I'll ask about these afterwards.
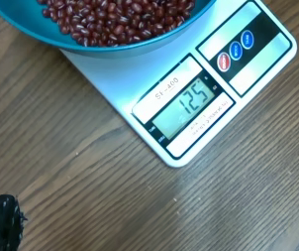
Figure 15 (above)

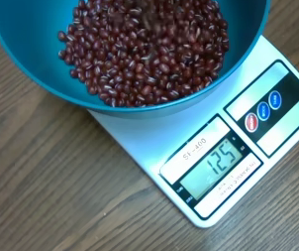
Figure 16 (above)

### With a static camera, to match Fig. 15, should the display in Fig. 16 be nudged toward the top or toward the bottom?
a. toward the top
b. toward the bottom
a.

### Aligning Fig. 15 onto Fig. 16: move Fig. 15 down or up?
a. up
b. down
b.

